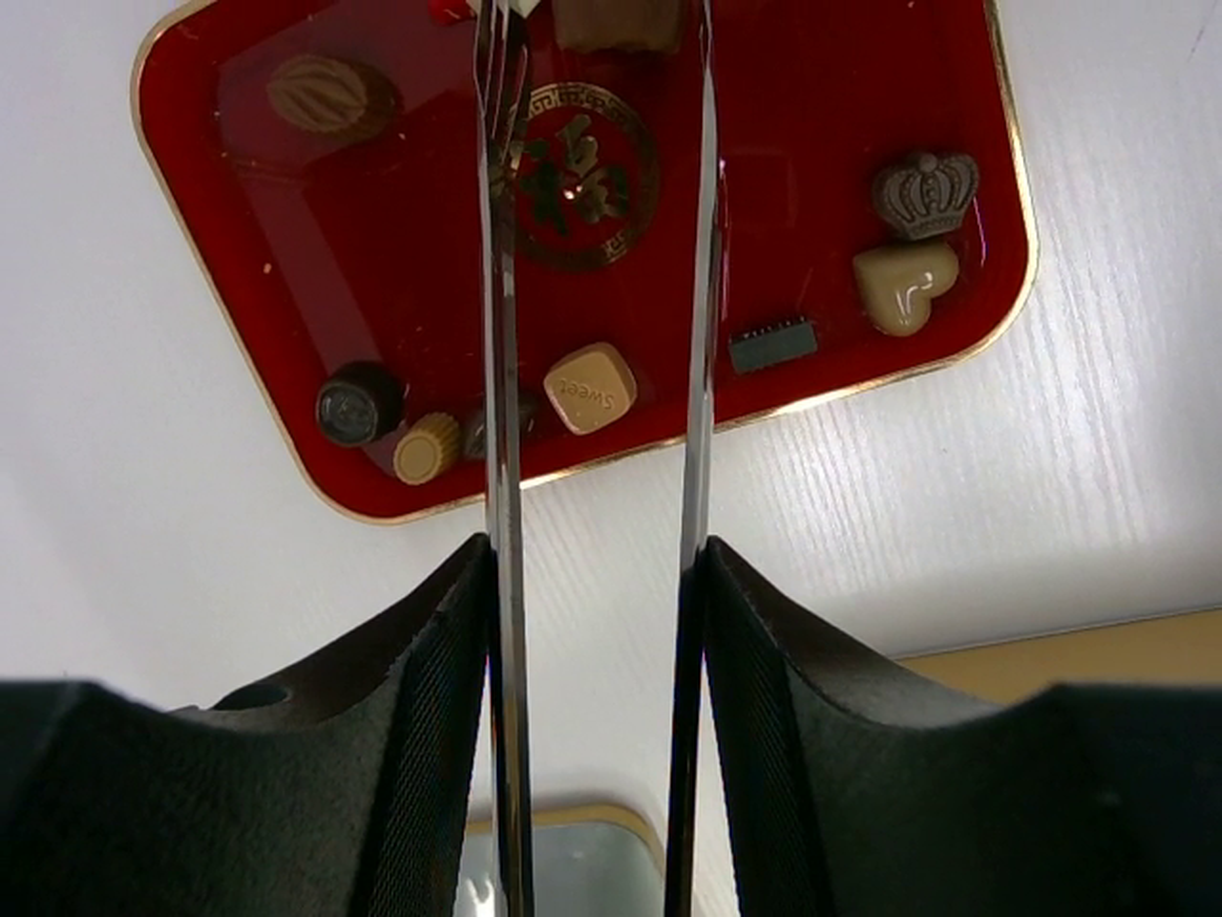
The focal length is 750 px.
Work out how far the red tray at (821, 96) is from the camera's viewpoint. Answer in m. 0.211
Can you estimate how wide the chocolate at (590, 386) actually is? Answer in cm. 2.7
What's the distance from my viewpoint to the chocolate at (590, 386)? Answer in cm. 23.9
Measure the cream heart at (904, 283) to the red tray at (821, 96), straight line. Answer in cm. 5.8
